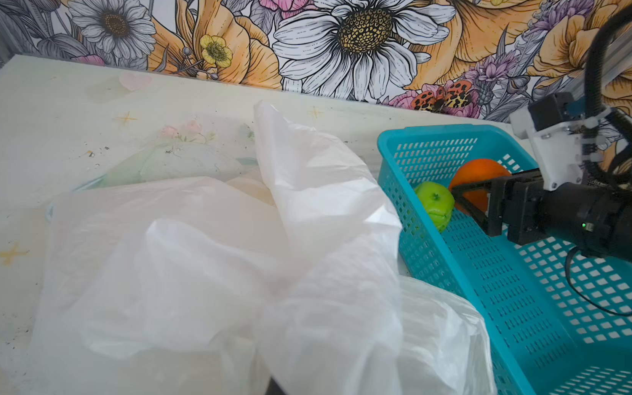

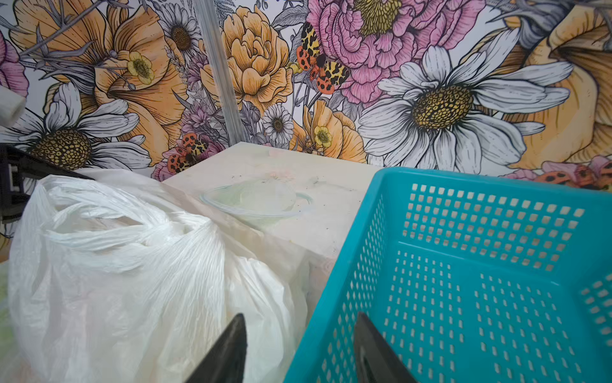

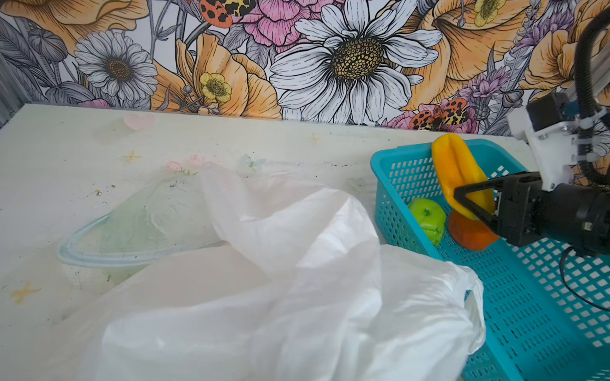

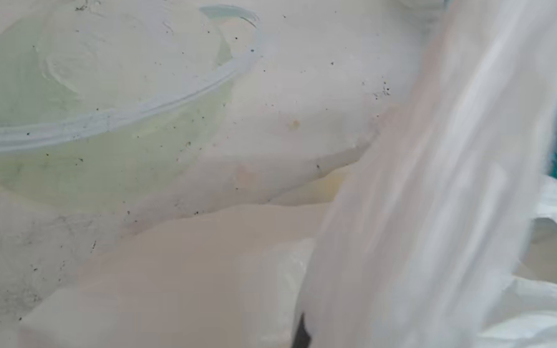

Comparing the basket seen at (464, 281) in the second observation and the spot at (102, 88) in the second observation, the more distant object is the spot at (102, 88) in the second observation.
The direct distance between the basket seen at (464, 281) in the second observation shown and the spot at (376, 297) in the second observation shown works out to 4.6 in.
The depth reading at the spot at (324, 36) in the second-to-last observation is 19.7 in.
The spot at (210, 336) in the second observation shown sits 5.9 in from the camera.
